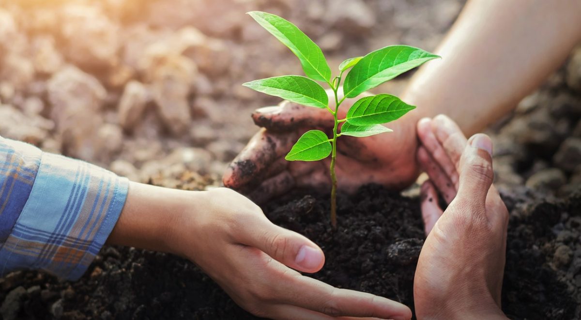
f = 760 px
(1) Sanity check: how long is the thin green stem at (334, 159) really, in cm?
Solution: 11 cm
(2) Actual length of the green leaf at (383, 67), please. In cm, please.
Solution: 6 cm
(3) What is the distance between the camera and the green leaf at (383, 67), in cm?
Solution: 50 cm
